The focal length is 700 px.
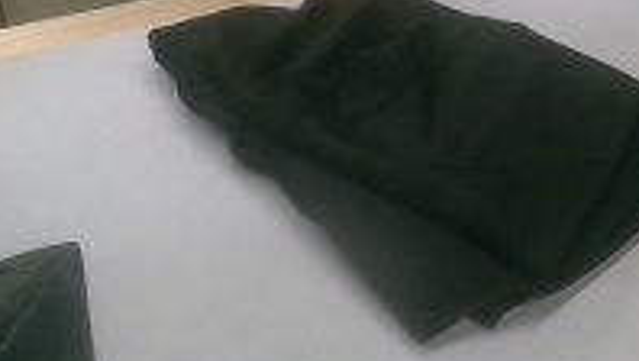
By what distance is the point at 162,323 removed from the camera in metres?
0.23

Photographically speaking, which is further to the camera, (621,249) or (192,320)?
(621,249)

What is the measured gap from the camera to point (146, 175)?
0.998 ft

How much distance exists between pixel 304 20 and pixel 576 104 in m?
0.14

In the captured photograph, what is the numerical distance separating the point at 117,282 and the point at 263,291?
0.05 m

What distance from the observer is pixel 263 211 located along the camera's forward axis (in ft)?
0.93

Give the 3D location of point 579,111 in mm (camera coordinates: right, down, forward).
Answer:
(114, -30, 307)

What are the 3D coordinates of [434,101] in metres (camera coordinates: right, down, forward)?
(0.053, -0.036, 0.325)

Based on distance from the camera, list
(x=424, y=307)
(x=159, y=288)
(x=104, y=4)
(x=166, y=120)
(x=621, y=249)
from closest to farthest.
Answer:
(x=424, y=307)
(x=159, y=288)
(x=621, y=249)
(x=166, y=120)
(x=104, y=4)

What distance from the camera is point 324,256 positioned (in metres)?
0.26

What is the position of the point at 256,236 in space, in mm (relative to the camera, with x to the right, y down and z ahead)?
(-24, 22, 270)

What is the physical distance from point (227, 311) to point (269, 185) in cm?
7.6

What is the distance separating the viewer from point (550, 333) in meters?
0.23

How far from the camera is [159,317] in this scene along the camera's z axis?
0.765 feet

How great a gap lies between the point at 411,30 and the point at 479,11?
0.425 ft

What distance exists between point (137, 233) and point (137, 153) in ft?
0.19

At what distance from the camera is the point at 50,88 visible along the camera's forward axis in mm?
371

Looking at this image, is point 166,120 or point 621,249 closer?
point 621,249

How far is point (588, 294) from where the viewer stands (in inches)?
9.59

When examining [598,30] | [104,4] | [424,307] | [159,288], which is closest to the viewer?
[424,307]

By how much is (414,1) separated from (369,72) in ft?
0.28

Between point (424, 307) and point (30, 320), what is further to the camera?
point (424, 307)

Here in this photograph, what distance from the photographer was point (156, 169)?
1.014ft
